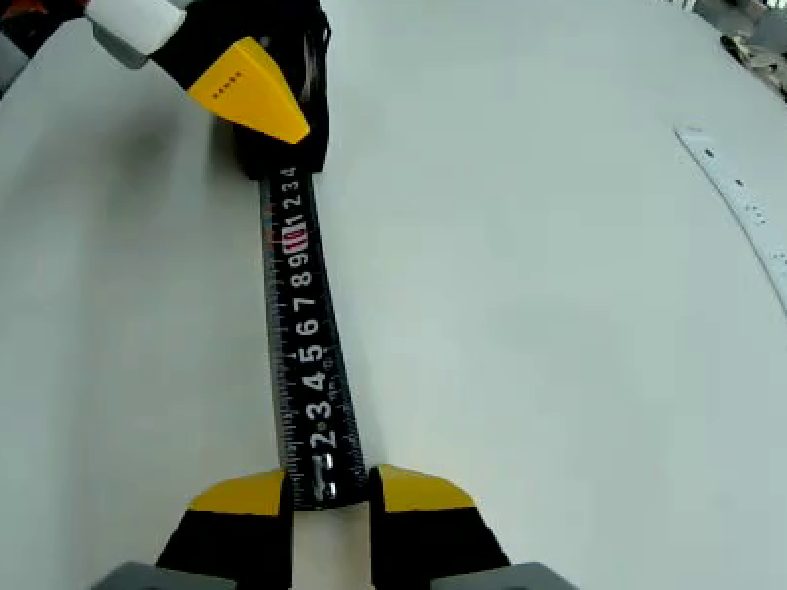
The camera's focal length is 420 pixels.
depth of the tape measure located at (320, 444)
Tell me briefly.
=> Close to 11.3 centimeters.
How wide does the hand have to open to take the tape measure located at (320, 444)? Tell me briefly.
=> Best guess: 2.2 centimeters.
